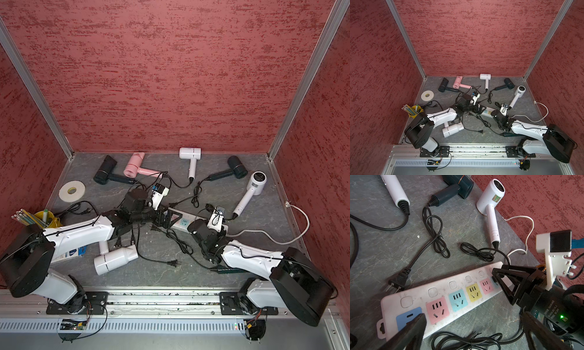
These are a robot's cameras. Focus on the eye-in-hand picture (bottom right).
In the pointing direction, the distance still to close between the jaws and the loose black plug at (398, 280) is 8.5 cm.
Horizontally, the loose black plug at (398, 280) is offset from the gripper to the left.
